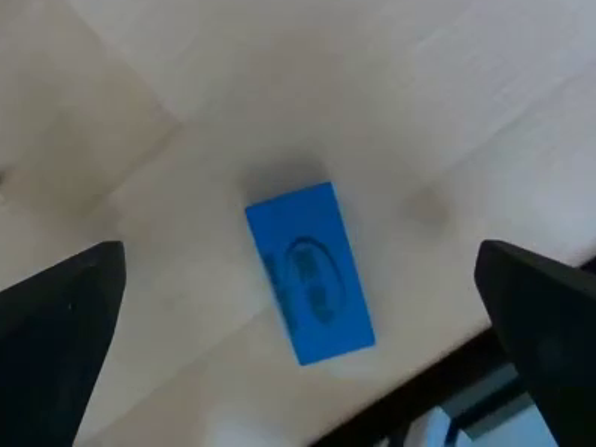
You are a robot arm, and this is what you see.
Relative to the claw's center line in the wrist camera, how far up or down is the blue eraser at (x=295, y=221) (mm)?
7 mm up
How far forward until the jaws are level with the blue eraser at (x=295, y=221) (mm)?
9 mm
